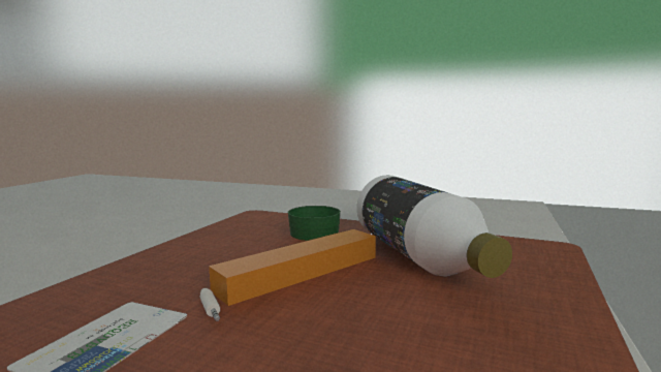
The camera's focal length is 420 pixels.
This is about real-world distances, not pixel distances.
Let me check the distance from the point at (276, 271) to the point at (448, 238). Around 13.6 cm
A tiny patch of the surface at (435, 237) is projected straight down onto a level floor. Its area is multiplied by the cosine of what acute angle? Around 77 degrees
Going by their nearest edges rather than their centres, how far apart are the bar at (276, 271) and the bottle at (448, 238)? Around 0.8 cm
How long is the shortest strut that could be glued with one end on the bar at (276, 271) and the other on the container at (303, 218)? Around 4.1 cm
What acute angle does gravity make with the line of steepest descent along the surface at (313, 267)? Around 0 degrees
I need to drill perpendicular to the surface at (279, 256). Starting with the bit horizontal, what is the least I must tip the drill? Around 89 degrees
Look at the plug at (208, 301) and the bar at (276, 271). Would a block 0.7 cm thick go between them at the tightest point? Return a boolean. False
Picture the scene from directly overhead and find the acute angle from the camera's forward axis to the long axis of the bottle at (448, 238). Around 19 degrees
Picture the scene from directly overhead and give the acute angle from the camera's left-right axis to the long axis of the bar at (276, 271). Around 40 degrees
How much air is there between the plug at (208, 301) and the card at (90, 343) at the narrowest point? Around 1.2 cm
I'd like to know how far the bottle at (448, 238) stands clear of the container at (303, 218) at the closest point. Around 2.2 cm
